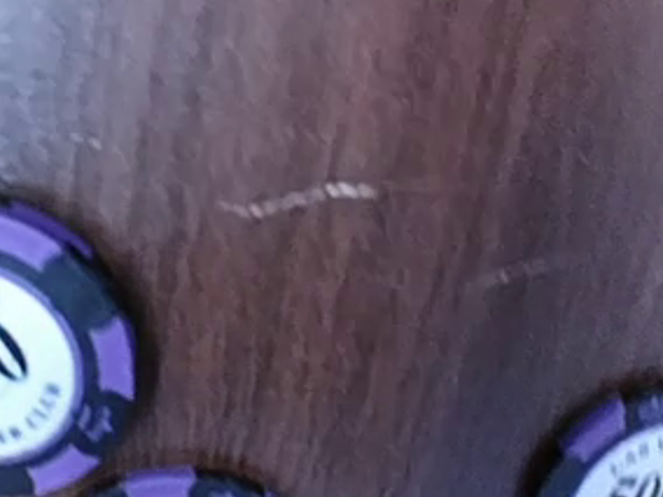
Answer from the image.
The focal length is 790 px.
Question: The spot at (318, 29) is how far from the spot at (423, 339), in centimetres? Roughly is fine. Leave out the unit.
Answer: 4

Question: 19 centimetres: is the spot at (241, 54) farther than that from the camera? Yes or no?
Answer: no

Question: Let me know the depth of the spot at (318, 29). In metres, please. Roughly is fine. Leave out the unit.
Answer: 0.09

